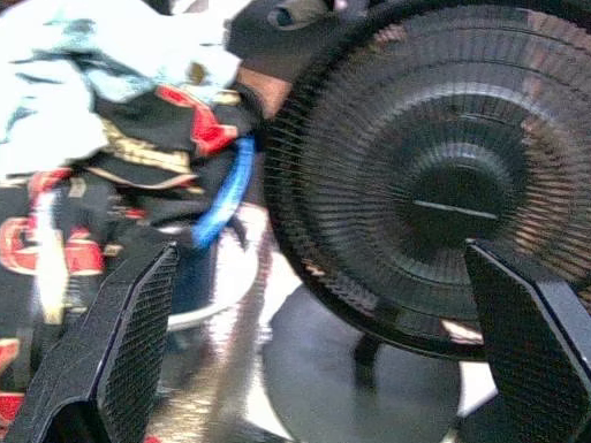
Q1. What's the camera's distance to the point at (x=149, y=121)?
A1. 31.7 cm

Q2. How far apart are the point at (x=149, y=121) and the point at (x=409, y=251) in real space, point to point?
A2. 25.0 cm

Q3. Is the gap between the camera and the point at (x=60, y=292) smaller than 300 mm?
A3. yes

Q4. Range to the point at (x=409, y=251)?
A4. 42.6 cm

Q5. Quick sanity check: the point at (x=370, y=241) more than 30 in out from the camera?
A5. no

